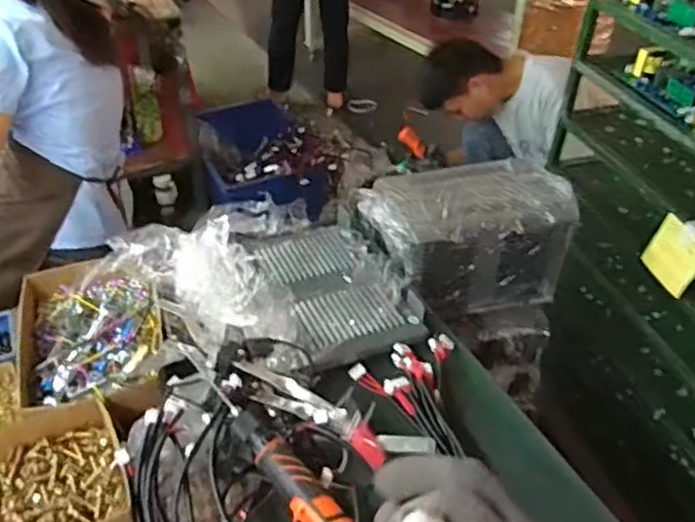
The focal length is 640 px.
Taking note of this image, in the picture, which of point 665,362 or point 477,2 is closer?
point 665,362

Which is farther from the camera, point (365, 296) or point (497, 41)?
point (497, 41)

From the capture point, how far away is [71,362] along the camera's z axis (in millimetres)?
861

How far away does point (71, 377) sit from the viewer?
0.841 meters

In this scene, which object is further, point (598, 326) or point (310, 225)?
point (598, 326)

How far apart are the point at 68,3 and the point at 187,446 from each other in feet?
3.002

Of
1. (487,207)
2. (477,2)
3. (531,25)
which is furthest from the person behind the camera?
(477,2)

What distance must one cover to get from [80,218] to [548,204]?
87.7 centimetres

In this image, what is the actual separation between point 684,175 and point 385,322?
2.104 ft

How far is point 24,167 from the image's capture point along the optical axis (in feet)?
4.104

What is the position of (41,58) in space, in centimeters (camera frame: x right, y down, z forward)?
(-57.3, -38.0, 116.6)

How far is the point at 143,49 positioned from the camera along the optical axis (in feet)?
8.532

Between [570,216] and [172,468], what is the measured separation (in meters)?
0.732

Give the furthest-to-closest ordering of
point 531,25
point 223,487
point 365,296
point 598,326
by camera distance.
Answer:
point 531,25, point 598,326, point 365,296, point 223,487

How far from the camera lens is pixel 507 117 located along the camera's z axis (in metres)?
1.952

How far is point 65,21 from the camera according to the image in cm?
118.9

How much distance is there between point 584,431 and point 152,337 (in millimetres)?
1165

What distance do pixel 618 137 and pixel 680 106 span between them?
0.180 m

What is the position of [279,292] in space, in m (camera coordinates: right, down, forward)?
(-0.093, 0.042, 0.877)

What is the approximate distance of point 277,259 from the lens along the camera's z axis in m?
1.001

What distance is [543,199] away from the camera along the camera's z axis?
1.087m

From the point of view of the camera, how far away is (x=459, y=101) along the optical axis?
189.0 cm

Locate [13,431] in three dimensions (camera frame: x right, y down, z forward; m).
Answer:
(-0.411, 0.210, 0.775)
